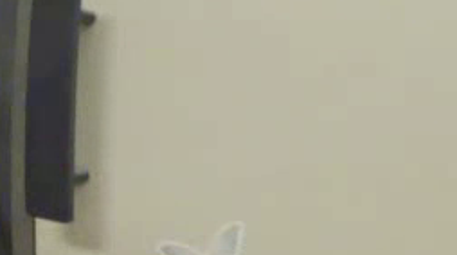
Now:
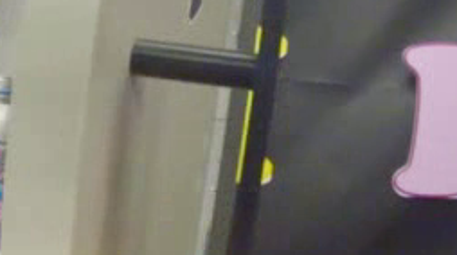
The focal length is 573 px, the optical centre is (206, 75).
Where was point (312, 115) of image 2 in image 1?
out of view
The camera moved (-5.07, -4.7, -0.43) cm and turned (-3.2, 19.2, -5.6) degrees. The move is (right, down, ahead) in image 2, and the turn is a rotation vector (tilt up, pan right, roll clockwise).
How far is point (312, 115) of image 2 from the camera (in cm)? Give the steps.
Match in image 1: out of view, so can't triangulate
Depth by eye ≈ 63.8 cm
